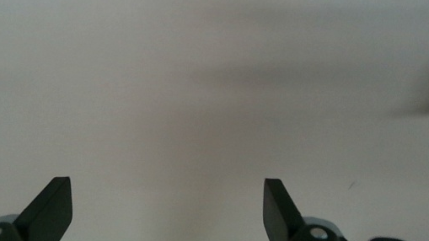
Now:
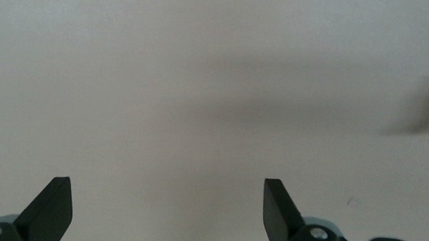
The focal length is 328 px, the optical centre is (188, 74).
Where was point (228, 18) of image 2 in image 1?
out of view
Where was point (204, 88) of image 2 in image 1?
[191, 72]
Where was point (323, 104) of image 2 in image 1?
[324, 86]
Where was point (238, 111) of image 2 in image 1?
[230, 96]
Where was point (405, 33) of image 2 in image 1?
[421, 2]
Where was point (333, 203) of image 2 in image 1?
[334, 188]
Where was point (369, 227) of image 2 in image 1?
[371, 213]
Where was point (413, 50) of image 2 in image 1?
out of view
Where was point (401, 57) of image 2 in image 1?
[415, 30]
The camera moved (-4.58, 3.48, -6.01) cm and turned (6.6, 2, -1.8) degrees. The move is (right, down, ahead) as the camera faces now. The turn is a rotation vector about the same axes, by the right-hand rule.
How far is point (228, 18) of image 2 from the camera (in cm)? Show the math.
Match in image 1: out of view, so can't triangulate
Depth by eye ≈ 60.4 cm
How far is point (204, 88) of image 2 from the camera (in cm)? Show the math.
Match in image 1: (191, 72)
Lens distortion: small
With the camera's turn undone = (191, 72) rotated by (-6.6, -2, 1.8) degrees = (179, 110)
Parallax in x = 179 − 204 = -25 px
Pixels from centre = 179 − 188 = -9 px
Depth = (focal length × move right − pixels from centre × move ahead) ÷ parallax = (328 × (-4.58) − (-9) × (-6.01)) ÷ (-25) = (-1502.24 − 54.09) ÷ (-25) = -1556.33 ÷ (-25) = 62.3 cm
